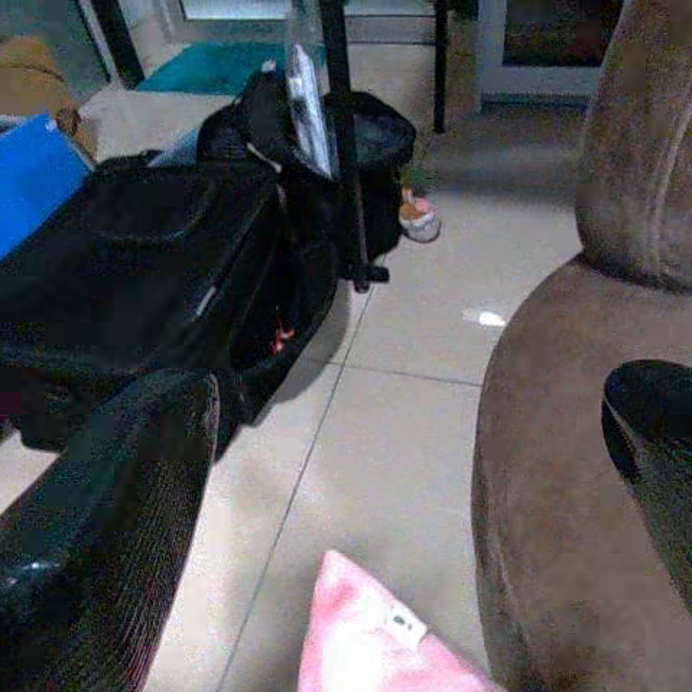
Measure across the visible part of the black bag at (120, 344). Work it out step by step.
Physical size: about 52.4 cm
Edge pixels: (21, 432), (279, 205)
Apparent size = sqrt((279 - 21)^2 + (432 - 205)^2) = 344 px
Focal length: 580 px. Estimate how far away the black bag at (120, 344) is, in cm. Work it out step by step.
Distance from the camera = focal length * physical size / apparent size = 580 * 52.4 / 344 = 88.3 cm
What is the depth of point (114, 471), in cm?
6.5
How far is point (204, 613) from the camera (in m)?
0.73
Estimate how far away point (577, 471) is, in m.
0.38
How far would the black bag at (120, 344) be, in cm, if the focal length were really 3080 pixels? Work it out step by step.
Distance from the camera = focal length * physical size / apparent size = 3080 * 52.4 / 344 = 469.2 cm
